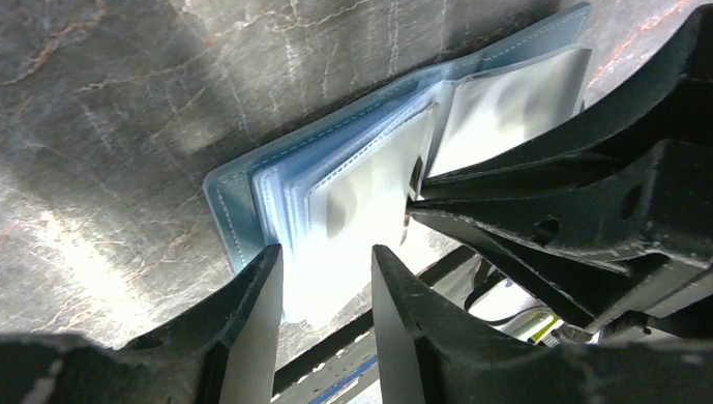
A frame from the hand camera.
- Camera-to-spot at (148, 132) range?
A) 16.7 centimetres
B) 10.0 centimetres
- B
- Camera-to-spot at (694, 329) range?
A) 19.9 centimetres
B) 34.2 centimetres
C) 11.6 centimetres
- C
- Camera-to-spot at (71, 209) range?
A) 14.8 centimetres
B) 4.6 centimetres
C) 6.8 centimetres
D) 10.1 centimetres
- D
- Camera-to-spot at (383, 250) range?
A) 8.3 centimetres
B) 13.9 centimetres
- B
